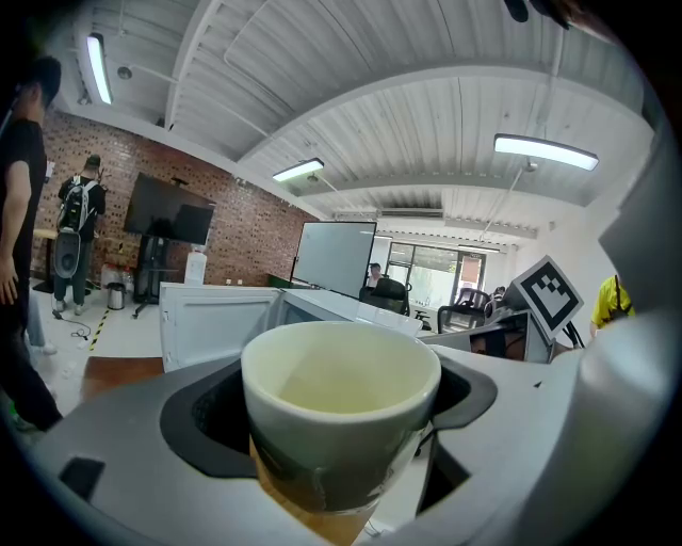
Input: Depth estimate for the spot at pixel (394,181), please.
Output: Approx. 2524 millimetres
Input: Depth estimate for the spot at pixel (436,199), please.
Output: Approx. 2917 millimetres
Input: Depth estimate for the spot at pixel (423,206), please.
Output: Approx. 3342 millimetres
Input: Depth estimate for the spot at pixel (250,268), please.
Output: Approx. 3219 millimetres
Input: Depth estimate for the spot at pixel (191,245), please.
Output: Approx. 2045 millimetres
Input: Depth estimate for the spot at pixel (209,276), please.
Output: Approx. 2518 millimetres
